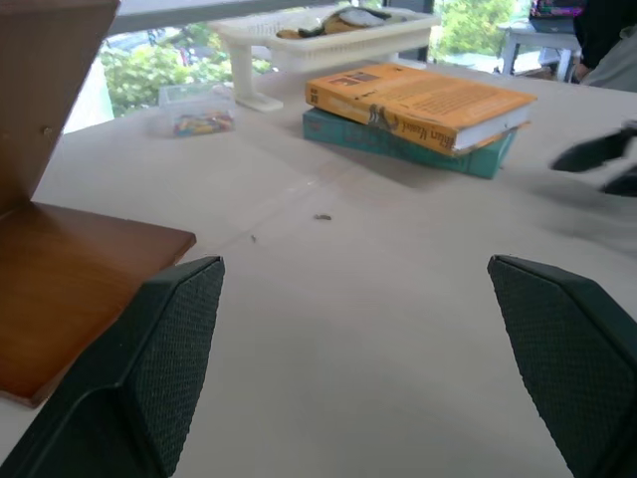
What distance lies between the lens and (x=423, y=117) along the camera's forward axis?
37.7 centimetres

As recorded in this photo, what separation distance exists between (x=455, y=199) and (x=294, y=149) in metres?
0.202

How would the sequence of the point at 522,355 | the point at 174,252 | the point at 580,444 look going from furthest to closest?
the point at 174,252 → the point at 522,355 → the point at 580,444

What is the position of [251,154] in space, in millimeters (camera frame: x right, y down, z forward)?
(-80, -106, 466)

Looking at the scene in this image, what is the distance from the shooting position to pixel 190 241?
31.4 centimetres

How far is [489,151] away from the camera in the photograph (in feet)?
1.275

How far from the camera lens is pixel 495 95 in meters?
0.430

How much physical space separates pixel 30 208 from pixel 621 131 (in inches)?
20.98

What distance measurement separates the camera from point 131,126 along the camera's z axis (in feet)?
1.792

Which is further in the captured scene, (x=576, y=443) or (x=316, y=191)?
(x=316, y=191)

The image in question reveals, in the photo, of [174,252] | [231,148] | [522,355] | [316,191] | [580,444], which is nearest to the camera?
[580,444]

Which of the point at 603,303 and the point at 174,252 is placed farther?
the point at 174,252

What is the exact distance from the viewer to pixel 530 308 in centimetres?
8.4

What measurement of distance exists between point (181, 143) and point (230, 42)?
18.6 cm

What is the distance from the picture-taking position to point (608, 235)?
1.042 ft

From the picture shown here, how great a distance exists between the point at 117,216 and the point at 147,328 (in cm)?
33.3

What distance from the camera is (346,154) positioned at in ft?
1.515

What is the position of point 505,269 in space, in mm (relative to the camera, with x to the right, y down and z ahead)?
(46, 6, 97)

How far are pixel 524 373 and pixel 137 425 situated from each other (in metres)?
0.079

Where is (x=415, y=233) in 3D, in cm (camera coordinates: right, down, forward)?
(8.1, -0.8, 32.8)

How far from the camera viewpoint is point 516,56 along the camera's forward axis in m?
1.247

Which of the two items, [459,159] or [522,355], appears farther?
[459,159]

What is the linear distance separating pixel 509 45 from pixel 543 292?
1443 mm
